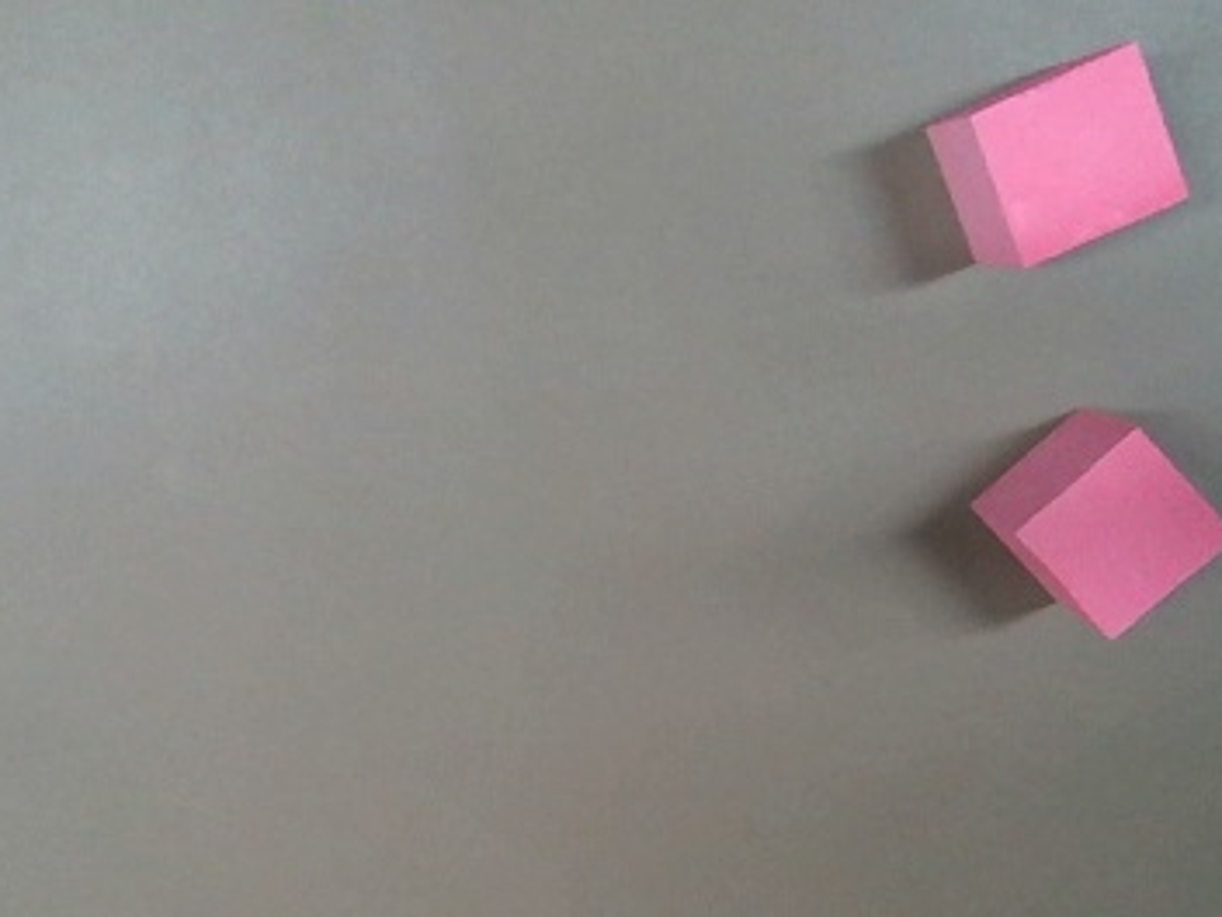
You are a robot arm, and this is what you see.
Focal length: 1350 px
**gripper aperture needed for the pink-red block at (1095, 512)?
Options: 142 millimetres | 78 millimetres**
78 millimetres

